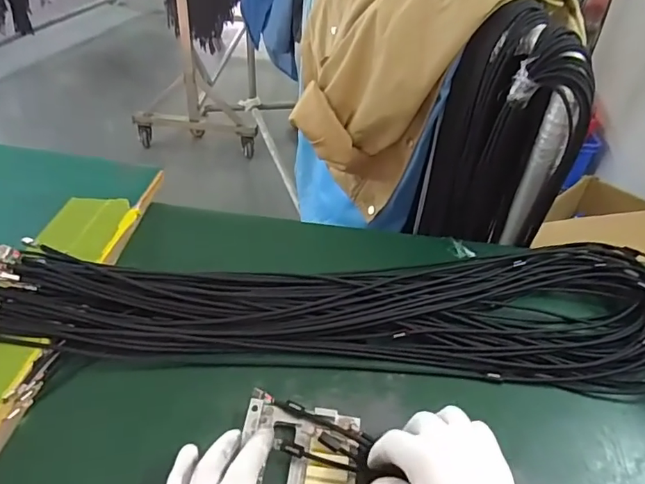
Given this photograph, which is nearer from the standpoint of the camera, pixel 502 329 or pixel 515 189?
pixel 502 329

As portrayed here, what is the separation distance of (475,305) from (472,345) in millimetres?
60

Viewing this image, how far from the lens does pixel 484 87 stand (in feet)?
1.945

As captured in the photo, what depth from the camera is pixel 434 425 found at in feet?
1.254

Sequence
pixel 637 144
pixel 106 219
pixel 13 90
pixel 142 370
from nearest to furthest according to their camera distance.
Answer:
pixel 142 370 → pixel 106 219 → pixel 637 144 → pixel 13 90

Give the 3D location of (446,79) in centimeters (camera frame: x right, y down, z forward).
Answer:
(16.1, -21.0, 64.6)

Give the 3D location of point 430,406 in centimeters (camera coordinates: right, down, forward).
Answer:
(10.1, 15.4, 46.7)

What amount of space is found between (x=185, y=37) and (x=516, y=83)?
62.67 inches

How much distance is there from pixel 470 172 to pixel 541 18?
191 millimetres

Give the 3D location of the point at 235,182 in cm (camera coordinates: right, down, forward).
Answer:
(-34.5, -23.7, 201.9)

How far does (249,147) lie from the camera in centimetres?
207.9

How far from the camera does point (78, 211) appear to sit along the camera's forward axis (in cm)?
60.9

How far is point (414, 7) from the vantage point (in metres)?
0.623

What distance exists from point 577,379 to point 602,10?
0.684 meters

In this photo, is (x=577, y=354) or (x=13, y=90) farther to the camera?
(x=13, y=90)

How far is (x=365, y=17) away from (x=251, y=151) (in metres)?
1.455

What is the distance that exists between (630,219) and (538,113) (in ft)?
3.380

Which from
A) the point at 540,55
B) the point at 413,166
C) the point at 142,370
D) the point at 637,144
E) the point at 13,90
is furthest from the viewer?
the point at 13,90

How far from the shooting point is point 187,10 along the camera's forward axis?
1.793 meters

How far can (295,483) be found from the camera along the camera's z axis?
0.405m

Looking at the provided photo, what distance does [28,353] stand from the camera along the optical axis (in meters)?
0.464

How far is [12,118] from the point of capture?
232.0 cm

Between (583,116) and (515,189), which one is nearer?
(583,116)
